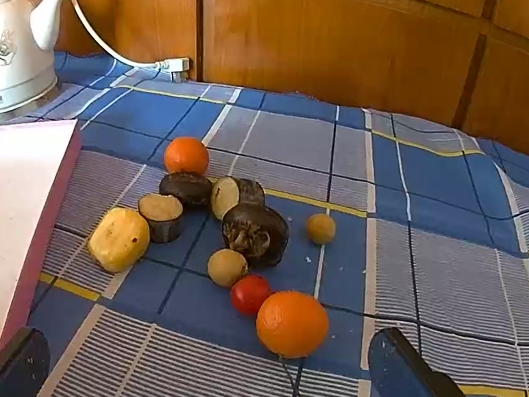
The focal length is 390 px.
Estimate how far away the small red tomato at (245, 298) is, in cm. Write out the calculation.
True size ≈ 2.6 cm
Endpoints: (237, 310), (261, 276)
Apparent size = √((261 - 237)² + (310 - 276)²) = 42 px
Depth = focal length · true size / apparent size = 390 · 2.6 / 42 = 24.1 cm
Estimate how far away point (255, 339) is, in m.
0.23
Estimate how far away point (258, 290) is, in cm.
23.8
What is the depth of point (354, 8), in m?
0.43
